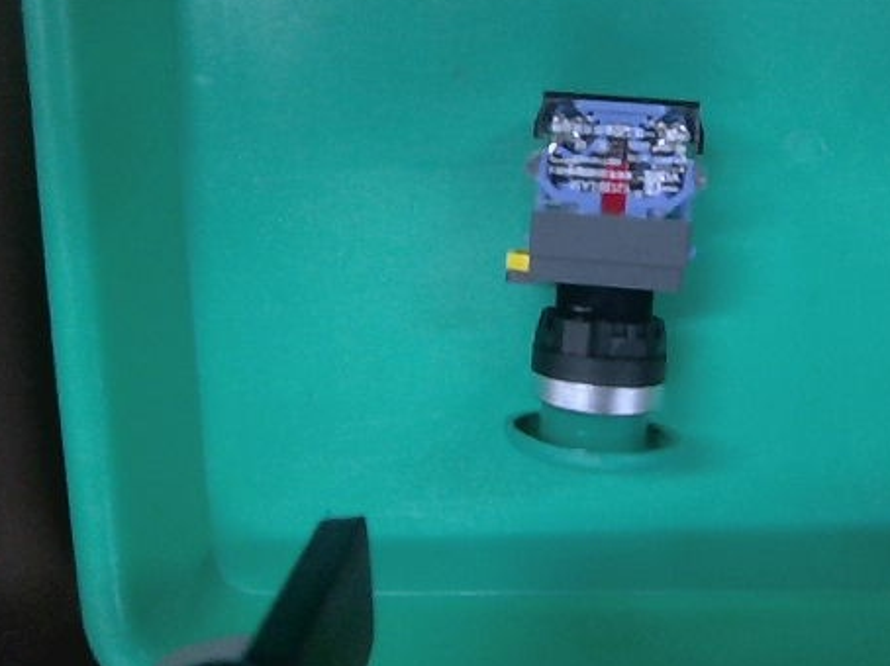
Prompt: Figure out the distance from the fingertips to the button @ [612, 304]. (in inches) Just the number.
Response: 1.9

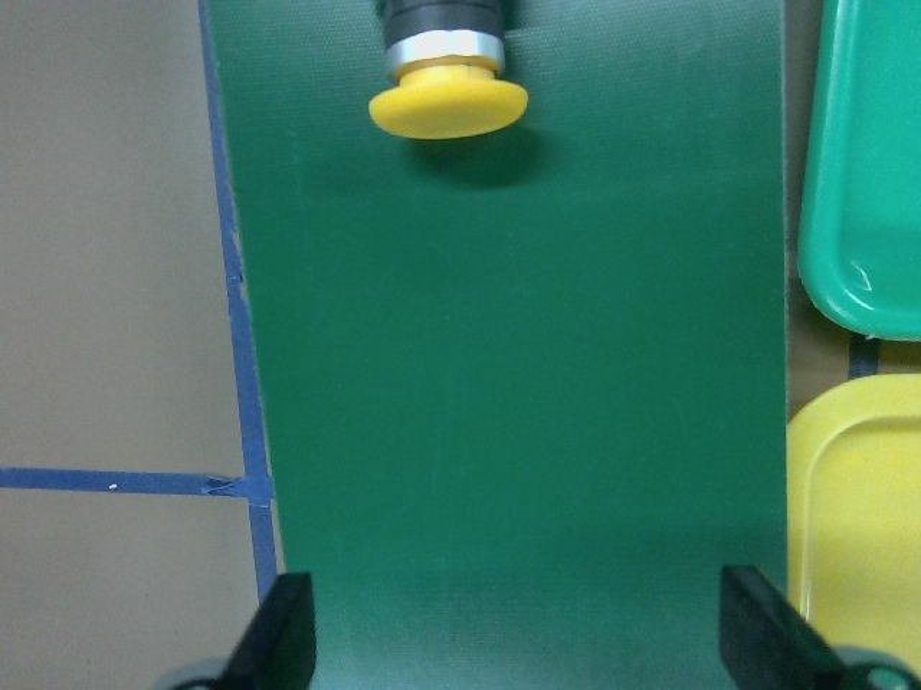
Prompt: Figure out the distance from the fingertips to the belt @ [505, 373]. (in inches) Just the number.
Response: 2.3

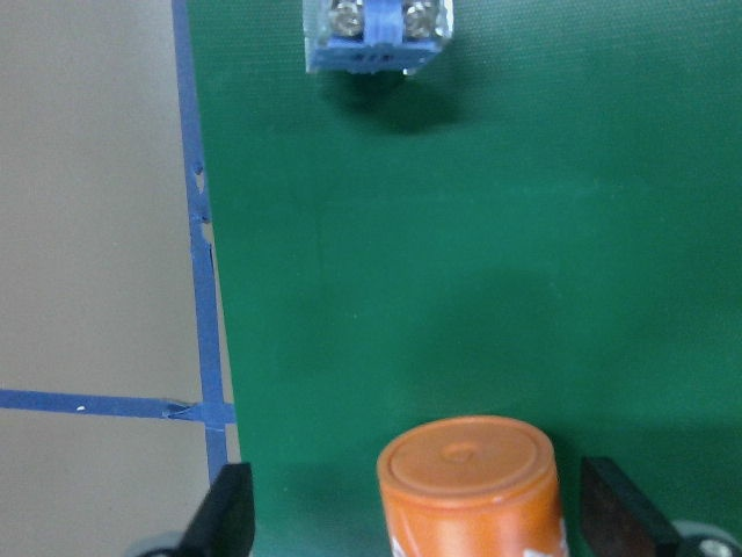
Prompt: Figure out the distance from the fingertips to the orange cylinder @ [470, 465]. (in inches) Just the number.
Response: 0.9

